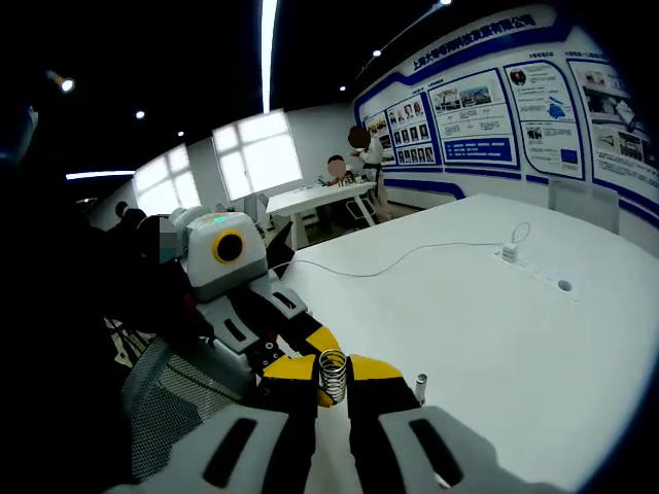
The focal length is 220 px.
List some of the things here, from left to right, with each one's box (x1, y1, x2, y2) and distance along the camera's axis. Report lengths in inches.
window: [134, 145, 200, 215], 143.0 in
window: [213, 110, 302, 201], 158.4 in
white desk: [267, 182, 376, 250], 83.9 in
small metal cylinder: [415, 374, 427, 404], 7.3 in
white power plug: [501, 243, 518, 263], 14.9 in

